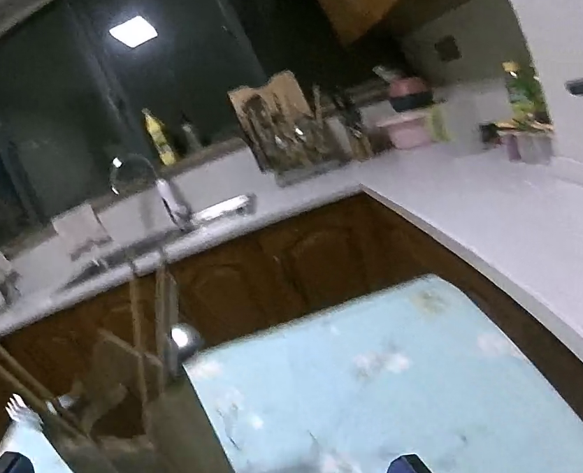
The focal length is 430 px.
Q: What's the z-distance of point <19, 46> from the camera? [centimetres] A rough figure will do. Number only.
A: 177
Q: What depth does the camera see point <105, 181> at? [centimetres] A rough figure will do. Number only.
A: 193
Q: How far are point <473, 310> and point <70, 13> from each other? [centimetres] A rough figure will do. Number only.
A: 217
Q: How far is point <19, 46> from point <370, 226>? [centimetres] A rough figure will do. Number only.
A: 193
Q: How far away does point <70, 13> sit from the point where this was shot? [centimetres] A rough figure will do. Number only.
A: 176
